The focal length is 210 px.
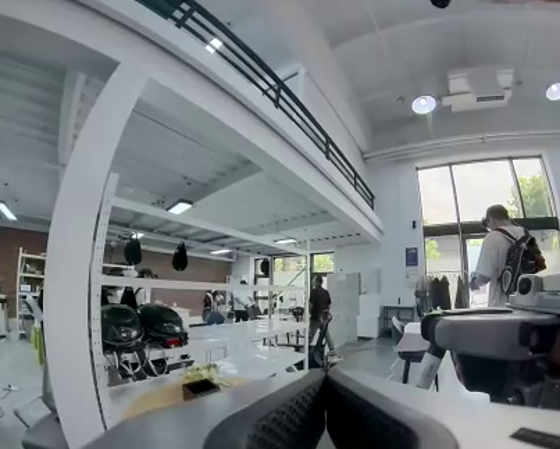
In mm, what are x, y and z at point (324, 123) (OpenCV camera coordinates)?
(779, -1945, 3838)

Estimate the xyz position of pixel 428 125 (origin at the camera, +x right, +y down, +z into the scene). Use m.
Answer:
(3.312, -2.478, 4.058)

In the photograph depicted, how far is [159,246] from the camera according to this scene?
5.326 metres

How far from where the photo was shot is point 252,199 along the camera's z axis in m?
3.480

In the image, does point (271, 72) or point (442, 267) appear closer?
point (271, 72)

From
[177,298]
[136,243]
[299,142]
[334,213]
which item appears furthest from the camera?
[177,298]

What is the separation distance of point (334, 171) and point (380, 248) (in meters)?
2.752

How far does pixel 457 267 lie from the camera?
3528 millimetres

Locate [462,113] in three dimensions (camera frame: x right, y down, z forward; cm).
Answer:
(416.1, -294.7, 376.5)

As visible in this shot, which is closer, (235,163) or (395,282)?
(235,163)

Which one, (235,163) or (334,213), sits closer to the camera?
(235,163)

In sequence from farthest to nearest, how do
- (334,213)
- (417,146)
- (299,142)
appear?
(417,146)
(334,213)
(299,142)

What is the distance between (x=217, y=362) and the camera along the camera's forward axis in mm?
1914

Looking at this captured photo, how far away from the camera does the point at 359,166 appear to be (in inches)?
194.32

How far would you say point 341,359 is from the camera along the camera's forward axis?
8.869ft

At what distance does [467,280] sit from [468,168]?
9.128 ft

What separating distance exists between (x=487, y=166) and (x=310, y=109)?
4444 millimetres

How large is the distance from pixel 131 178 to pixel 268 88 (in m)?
2.167

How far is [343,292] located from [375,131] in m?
4.312

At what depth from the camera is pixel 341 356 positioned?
9.526 feet

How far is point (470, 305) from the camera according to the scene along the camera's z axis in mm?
3090

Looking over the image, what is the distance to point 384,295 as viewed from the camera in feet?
13.702

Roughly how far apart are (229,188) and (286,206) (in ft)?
4.044
